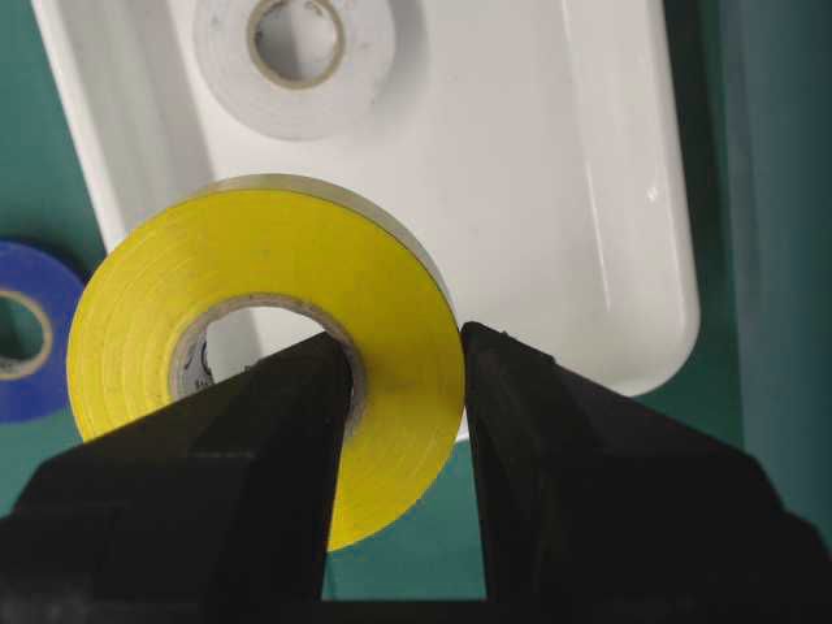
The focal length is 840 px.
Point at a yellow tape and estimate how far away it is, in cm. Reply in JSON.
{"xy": [299, 239], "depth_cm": 13.2}
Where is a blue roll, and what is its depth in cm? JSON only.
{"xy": [35, 280], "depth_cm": 32.7}
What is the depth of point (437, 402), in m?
0.144
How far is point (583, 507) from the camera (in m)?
0.081
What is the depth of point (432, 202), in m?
0.357
